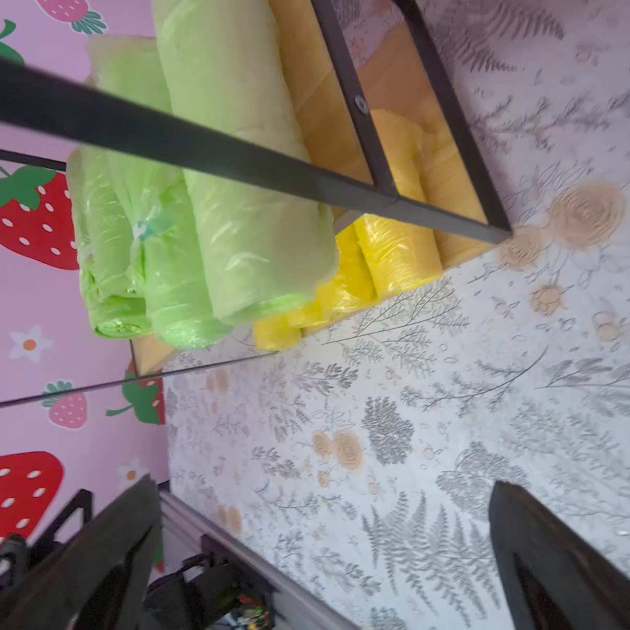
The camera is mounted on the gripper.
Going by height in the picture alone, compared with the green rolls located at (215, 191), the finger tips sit lower.
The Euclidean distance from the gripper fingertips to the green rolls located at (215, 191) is 100 mm.
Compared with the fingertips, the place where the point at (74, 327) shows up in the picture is higher.
